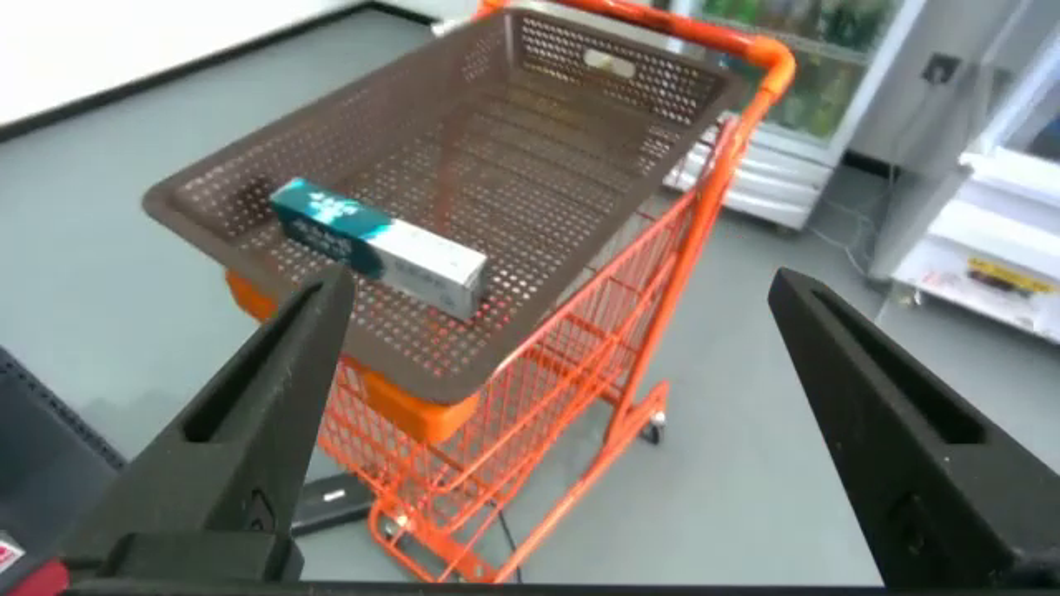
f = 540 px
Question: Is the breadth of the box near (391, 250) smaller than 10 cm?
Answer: yep

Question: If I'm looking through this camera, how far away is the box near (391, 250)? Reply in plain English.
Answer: In camera coordinates, the box near (391, 250) has a depth of 46.3 cm.

